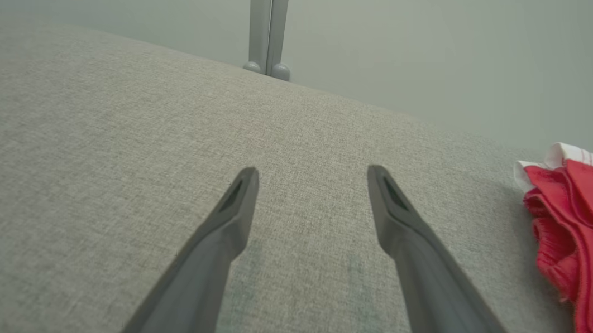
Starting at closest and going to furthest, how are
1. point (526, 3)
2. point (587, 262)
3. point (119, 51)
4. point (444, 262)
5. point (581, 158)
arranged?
point (444, 262) → point (587, 262) → point (581, 158) → point (119, 51) → point (526, 3)

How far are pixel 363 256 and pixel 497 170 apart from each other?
0.496 ft

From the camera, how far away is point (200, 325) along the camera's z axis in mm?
62

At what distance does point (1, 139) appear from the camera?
0.485 ft

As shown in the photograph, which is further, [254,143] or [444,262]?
[254,143]

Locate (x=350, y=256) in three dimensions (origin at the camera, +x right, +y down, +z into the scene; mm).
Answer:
(26, 43, 133)

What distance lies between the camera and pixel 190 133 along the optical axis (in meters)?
0.18

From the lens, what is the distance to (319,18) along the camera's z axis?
0.50 metres

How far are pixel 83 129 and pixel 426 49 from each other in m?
0.54

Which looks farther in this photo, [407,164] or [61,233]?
[407,164]

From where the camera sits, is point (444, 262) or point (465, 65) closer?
point (444, 262)

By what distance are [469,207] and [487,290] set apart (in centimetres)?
5.6

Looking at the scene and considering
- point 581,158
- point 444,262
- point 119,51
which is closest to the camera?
point 444,262

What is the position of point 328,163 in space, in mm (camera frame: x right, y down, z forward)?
(21, -2, 181)

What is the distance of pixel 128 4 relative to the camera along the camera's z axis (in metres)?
0.54

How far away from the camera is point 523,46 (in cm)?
45.8

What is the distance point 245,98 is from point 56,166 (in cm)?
13.4

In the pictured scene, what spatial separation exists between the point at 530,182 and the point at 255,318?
7.02 inches

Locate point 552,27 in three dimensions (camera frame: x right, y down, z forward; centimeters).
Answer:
(43.3, -23.4, 42.9)

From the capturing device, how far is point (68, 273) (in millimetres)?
107

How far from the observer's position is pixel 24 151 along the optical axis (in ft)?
0.47

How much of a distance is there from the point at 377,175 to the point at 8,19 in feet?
1.40

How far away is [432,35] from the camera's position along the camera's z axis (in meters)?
0.48
